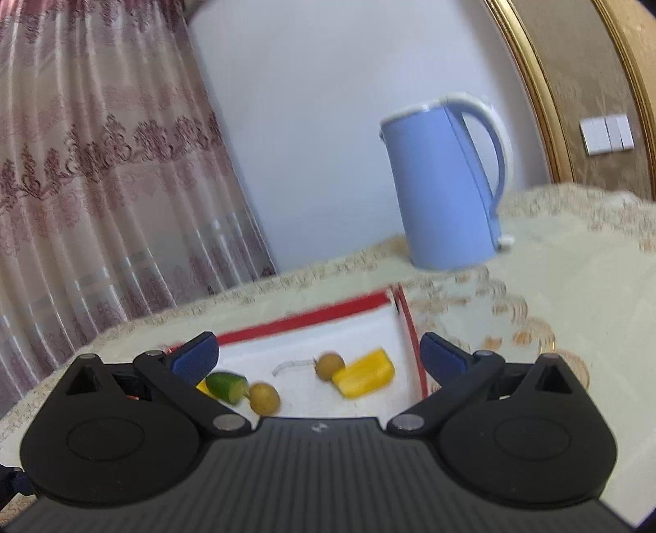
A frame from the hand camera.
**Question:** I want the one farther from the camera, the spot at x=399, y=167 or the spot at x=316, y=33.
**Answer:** The spot at x=316, y=33.

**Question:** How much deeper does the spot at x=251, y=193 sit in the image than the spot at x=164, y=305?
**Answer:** Roughly 328 millimetres.

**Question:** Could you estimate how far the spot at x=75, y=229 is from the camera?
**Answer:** Roughly 821 millimetres.

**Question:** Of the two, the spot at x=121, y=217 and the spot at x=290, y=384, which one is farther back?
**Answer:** The spot at x=121, y=217.

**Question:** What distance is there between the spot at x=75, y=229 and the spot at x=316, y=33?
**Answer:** Roughly 1156 millimetres.

